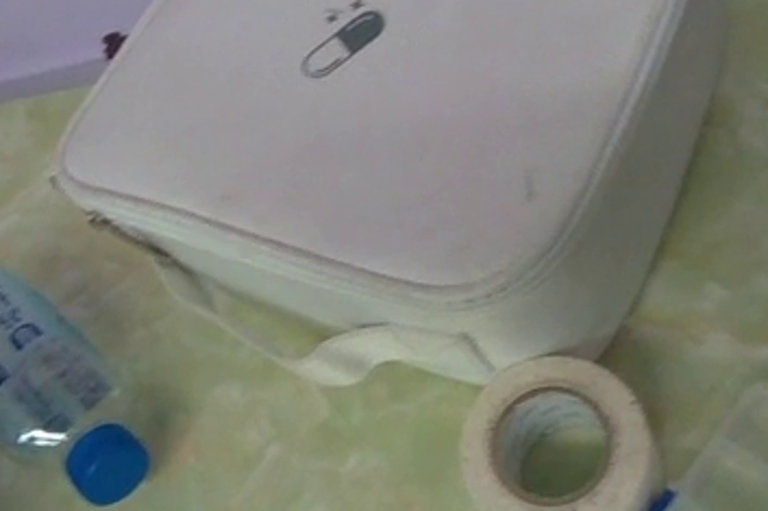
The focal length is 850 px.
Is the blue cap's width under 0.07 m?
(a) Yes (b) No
(a) Yes
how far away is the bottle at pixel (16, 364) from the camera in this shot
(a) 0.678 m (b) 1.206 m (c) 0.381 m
(c) 0.381 m
